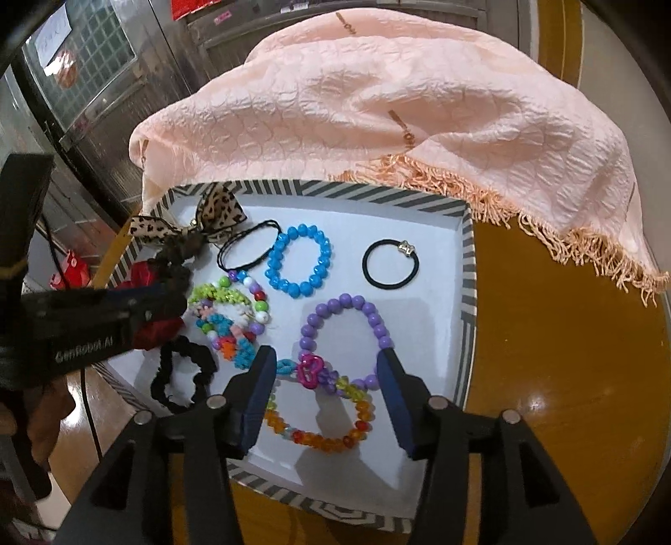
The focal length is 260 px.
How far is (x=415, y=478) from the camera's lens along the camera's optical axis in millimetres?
119

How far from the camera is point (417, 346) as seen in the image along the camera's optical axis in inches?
6.38

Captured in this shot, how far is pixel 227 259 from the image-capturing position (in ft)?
0.758

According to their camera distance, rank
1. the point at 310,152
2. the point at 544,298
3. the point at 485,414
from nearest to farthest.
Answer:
1. the point at 485,414
2. the point at 544,298
3. the point at 310,152

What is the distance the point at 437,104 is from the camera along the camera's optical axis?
188mm

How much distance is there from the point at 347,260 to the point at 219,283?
0.362ft

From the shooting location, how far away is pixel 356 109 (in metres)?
0.240

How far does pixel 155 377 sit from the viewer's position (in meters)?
0.170

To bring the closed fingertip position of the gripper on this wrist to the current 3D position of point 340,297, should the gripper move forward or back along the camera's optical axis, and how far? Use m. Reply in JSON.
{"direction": "forward", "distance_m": 0.055}

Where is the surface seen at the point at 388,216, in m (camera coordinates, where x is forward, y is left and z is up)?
(0.217, -0.056, 0.062)

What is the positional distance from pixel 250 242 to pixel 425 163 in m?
0.197

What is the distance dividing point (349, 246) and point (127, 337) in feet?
0.571

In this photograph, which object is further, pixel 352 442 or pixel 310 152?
pixel 310 152

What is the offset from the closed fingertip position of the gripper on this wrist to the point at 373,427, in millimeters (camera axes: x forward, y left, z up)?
(13, -30, -52)

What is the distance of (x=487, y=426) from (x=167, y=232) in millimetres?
301

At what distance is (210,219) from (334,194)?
12.3 cm

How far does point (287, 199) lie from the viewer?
23.7cm

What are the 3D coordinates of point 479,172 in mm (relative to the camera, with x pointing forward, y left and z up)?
(217, -164, 122)

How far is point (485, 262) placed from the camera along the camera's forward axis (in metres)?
0.185

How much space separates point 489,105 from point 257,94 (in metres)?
0.237

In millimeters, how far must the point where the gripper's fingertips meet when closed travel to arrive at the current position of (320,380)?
33

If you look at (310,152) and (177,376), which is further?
(310,152)

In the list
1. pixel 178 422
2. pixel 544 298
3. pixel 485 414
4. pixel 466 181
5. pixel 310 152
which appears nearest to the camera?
pixel 178 422

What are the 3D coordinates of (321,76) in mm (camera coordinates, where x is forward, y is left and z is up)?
(211, 3, 230)

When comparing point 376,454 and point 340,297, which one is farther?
point 340,297

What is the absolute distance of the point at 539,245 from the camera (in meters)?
0.179

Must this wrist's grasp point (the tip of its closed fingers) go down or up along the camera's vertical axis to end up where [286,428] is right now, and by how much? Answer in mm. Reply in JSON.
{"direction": "down", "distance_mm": 56}
